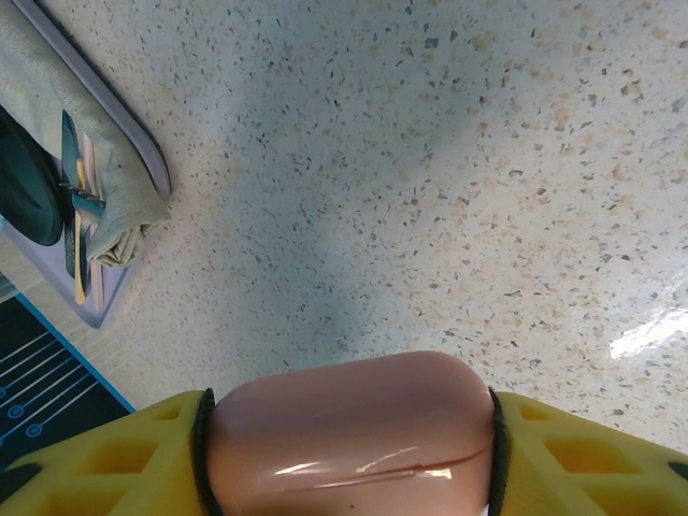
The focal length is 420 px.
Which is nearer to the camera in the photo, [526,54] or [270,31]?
[526,54]

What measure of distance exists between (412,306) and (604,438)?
13.4 centimetres

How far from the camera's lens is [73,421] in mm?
607

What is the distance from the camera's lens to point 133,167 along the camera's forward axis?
0.738ft

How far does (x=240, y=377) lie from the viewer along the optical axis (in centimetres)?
34.6

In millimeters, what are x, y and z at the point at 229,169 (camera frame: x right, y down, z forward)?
(-62, -49, 223)

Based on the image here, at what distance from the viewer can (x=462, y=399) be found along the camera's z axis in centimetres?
8.1

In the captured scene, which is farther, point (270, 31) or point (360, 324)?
point (360, 324)

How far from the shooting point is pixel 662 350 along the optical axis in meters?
0.15

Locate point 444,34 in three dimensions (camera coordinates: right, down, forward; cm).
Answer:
(3.2, -7.3, 13.5)

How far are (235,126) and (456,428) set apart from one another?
0.18 m

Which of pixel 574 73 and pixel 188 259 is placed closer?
pixel 574 73

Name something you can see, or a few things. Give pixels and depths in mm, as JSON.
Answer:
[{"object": "salmon-pink case", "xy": [348, 431], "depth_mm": 77}]

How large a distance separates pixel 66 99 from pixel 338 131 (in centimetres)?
15.9

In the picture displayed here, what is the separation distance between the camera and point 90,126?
224mm

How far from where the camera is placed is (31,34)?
0.729 feet

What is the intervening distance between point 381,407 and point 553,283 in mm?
108

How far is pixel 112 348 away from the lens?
19.41 inches
